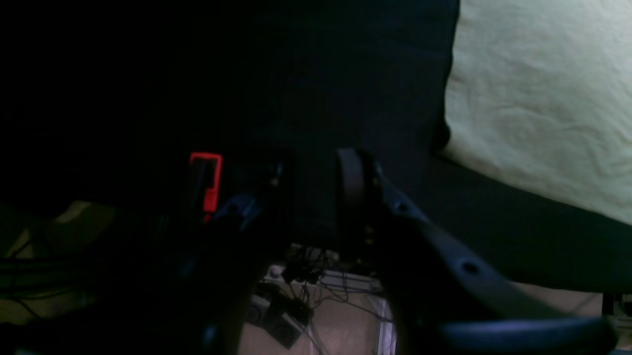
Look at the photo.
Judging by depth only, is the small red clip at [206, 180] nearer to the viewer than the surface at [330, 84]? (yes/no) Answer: Yes
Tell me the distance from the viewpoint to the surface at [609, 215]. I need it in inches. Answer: 11.0 inches
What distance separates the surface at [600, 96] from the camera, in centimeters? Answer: 31.9 centimeters
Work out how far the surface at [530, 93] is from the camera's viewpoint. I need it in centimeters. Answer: 30.9 centimeters
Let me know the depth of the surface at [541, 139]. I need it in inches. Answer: 11.6 inches
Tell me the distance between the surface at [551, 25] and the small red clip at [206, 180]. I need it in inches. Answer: 18.3 inches
